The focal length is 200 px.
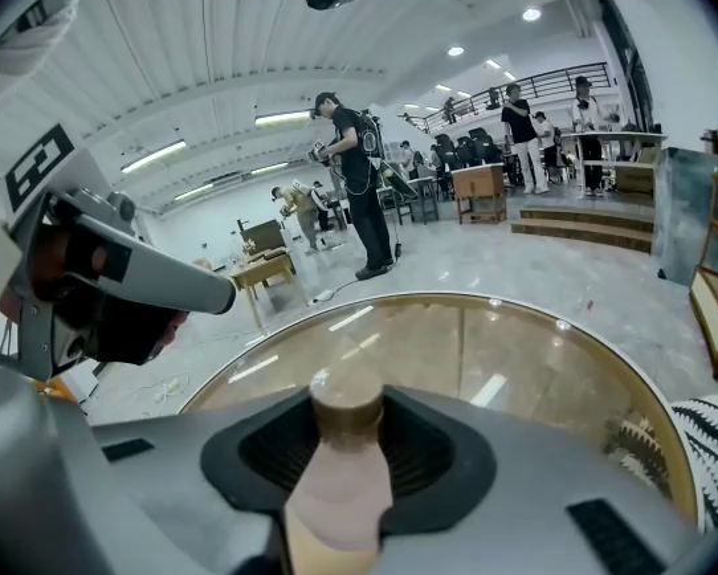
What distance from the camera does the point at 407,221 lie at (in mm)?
3843

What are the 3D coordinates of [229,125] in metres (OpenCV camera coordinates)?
(-2.350, -2.974, 2.638)

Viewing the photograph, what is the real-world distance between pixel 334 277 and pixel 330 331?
1.656 meters

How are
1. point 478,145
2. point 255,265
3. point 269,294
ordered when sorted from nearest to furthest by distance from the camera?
point 255,265 < point 269,294 < point 478,145

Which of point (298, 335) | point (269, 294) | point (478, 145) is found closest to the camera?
point (298, 335)

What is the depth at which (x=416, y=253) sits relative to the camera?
2.014 metres

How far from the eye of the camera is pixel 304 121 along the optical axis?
3.406m

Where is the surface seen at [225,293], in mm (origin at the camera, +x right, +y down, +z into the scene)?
(-80, 4, 107)

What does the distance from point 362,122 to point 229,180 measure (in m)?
4.370

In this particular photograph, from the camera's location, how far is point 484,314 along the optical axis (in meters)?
0.293

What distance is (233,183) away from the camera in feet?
13.362

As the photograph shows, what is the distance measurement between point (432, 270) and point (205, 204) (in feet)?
17.745

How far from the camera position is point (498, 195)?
2.167 meters

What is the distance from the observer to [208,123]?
7.498 feet

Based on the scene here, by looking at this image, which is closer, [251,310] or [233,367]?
[233,367]

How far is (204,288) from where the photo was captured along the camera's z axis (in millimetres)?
96

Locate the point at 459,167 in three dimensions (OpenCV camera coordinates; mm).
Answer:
(1780, -2109, 3013)

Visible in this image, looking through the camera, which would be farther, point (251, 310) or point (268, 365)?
point (251, 310)

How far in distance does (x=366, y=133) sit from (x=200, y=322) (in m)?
2.510

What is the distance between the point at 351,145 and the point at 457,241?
4.750 ft

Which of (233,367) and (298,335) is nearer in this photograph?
(233,367)

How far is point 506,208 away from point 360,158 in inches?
87.08

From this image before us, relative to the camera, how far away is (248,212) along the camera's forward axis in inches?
172.46
